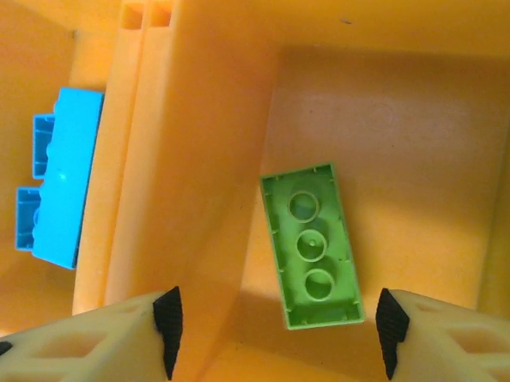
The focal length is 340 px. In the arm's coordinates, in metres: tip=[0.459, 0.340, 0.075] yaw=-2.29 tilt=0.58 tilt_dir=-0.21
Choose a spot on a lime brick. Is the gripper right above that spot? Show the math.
Lime brick: at (313, 252)
Where the gripper would land: (311, 271)
Gap right in the picture ≈ 0.001 m
Gap up in the picture ≈ 0.008 m
Picture right, in the arm's axes = (cos(yaw), sin(yaw)) = (cos(-2.29), sin(-2.29)) = (-0.659, -0.752)
Picture up, in the arm's axes = (-sin(yaw), cos(yaw)) = (0.752, -0.659)
Move = gap right × picture right + gap up × picture up = 0.001 × (-0.659, -0.752) + 0.008 × (0.752, -0.659) = (0.005, -0.006) m
Target = tip + move = (0.459, 0.340) + (0.005, -0.006) = (0.464, 0.334) m
Length of the move = √(0.005² + (-0.006)²) = 0.008 m
Lined up (within 0.02 m)? 0.008 < 0.02, so yes
